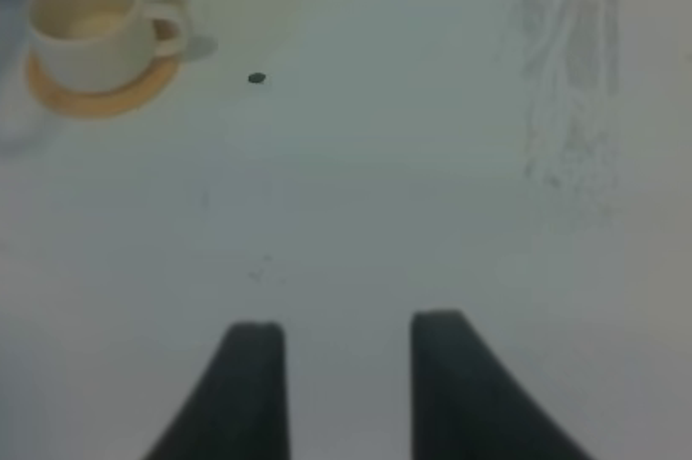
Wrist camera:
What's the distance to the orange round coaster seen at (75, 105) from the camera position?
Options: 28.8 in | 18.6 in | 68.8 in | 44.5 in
18.6 in

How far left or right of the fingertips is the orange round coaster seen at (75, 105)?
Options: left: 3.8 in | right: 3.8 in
left: 3.8 in

